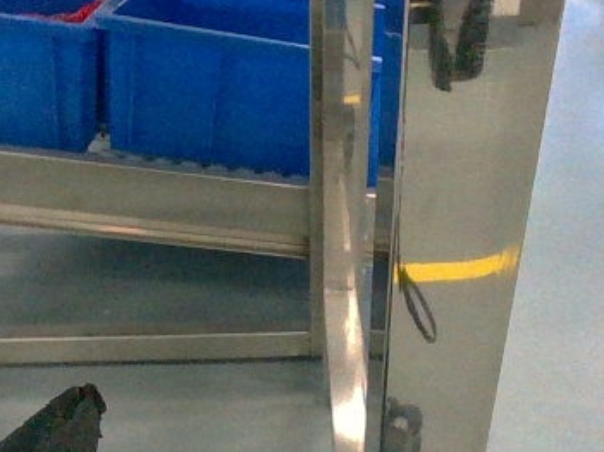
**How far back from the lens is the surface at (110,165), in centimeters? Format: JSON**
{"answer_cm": 84.8}

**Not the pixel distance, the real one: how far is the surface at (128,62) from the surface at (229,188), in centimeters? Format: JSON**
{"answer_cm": 19.2}

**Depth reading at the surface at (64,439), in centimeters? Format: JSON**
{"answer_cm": 9.1}

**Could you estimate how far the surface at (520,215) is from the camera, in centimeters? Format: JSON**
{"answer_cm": 18.9}

